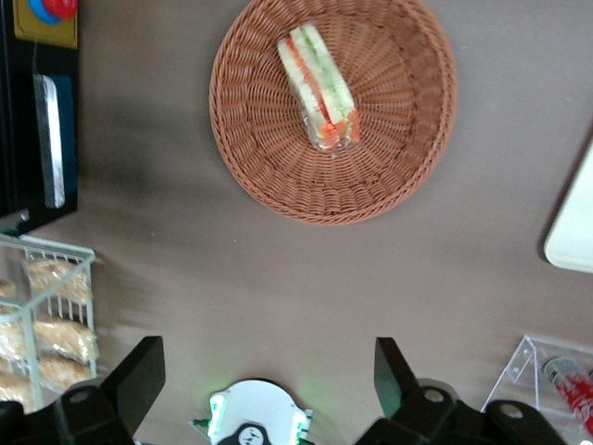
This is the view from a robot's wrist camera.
Pixel <391, 115> closer than 30 centimetres to the lens?
No

Depth to pixel <98, 299>, please. (in centimetres) Roughly is fine. Say it as you would aloud.
Sixty-four centimetres

At what distance from the camera does pixel <246, 107> appear in centimetres? Roughly is fine. Say it as you would aloud.
Forty-eight centimetres

How far is pixel <98, 299> from pixel <404, 28> in centimetres? Roughly is fine. Say it as you would aloud.
Sixty-four centimetres

